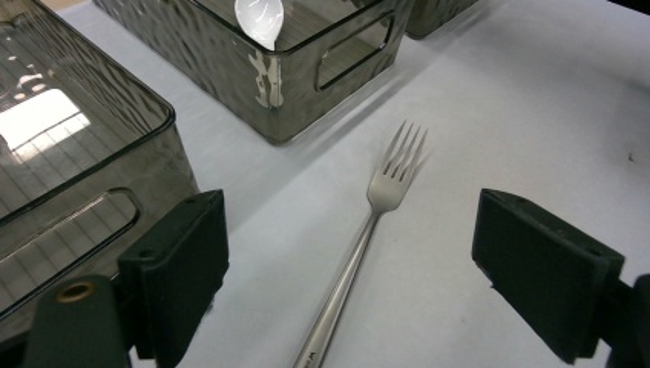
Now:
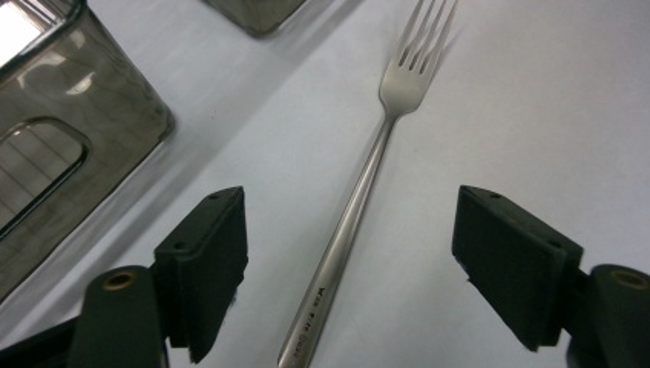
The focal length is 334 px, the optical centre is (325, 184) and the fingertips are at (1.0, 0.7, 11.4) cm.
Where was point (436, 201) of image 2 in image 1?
[412, 283]
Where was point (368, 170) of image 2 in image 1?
[356, 254]
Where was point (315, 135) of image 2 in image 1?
[314, 223]
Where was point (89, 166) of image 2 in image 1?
[136, 229]
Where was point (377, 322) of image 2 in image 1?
out of view
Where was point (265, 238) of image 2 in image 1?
[267, 306]
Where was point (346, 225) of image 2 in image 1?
[335, 299]
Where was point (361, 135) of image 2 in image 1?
[351, 225]
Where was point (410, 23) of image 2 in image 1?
[392, 144]
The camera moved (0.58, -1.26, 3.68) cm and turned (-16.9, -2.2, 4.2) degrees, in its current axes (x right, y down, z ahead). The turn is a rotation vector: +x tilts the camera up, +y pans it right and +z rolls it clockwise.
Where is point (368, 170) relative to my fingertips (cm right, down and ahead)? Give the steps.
Match in image 1: (356, 254)
Lens distortion: small
Without the rotation = (356, 254) rotated by (16.9, 2.2, -4.2) degrees = (370, 152)
Parallax in y = 152 - 170 = -18 px
Pixels from centre = 152 - 184 = -32 px
Depth = (focal length * move down - pixels from centre * move ahead) / parallax = (334 * (-1.26) - (-32) * 3.68) / (-18) = (-420.84 - (-117.76)) / (-18) = -303.08 / (-18) = 16.8 cm
Right of the camera = (x - centre x) * depth / focal length = (368 - 325) * 16.8 / 334 = 2.2 cm
Down from the camera = (y - centre y) * depth / focal length = (170 - 184) * 16.8 / 334 = -0.7 cm
Offset = (right, down, depth) - fingertips = (2.2, -0.7, 16.8) - (1.0, 0.7, 11.4) = (1.2, -1.4, 5.4) cm
Between the fingers? no
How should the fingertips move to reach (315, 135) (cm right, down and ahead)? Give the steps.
Match in image 1: (314, 223)
Lens distortion: small
Without the rotation = (314, 223) rotated by (16.9, 2.2, -4.2) degrees = (326, 124)
Parallax in x = 326 - 315 = 11 px
Pixels from centre = 326 - 325 = 1 px
Depth = (focal length * move right - pixels from centre * move ahead) / parallax = (334 * 0.58 - 1 * 3.68) / 11 = (193.72 - 3.68) / 11 = 190.04 / 11 = 17.3 cm
Right of the camera = (x - centre x) * depth / focal length = (315 - 325) * 17.3 / 334 = -0.5 cm
Down from the camera = (y - centre y) * depth / focal length = (135 - 184) * 17.3 / 334 = -2.5 cm
Offset = (right, down, depth) - fingertips = (-0.5, -2.5, 17.3) - (1.0, 0.7, 11.4) = (-1.5, -3.2, 5.9) cm
Between the fingers? no
